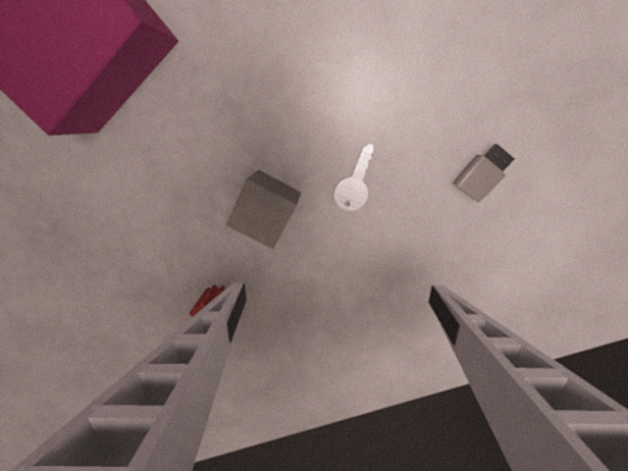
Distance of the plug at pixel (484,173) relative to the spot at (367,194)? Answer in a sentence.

The distance is about 2.6 inches.

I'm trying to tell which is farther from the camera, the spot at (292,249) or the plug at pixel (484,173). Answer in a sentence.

That's the spot at (292,249).

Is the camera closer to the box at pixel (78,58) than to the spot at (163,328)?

yes

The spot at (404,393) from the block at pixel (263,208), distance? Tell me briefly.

approx 7.7 inches

